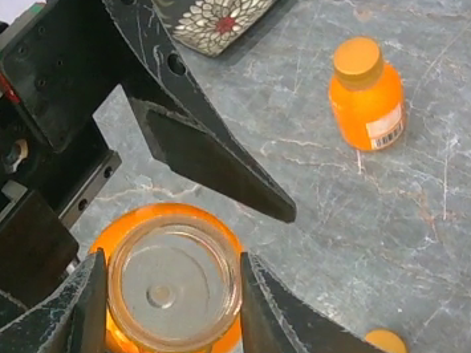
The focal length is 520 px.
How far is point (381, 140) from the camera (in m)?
0.495
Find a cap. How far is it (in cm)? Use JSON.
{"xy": [358, 59], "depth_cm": 43.0}
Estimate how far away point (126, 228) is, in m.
0.169
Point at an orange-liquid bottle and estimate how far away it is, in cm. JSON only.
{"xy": [366, 92], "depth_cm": 44.4}
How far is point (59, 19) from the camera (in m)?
0.177
